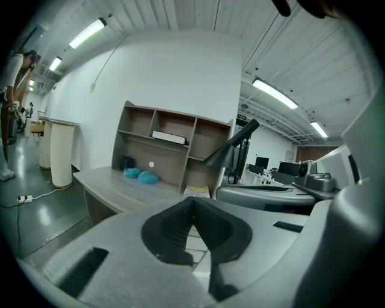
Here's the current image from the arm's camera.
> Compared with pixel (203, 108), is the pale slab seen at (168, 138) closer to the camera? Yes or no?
yes
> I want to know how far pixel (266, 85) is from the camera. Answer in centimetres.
107.7 centimetres
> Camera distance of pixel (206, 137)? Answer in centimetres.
71.0 centimetres
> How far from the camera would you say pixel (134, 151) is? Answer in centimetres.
73.5 centimetres
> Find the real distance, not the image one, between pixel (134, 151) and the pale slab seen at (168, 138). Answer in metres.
0.421 metres
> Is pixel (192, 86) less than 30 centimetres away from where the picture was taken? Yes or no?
no
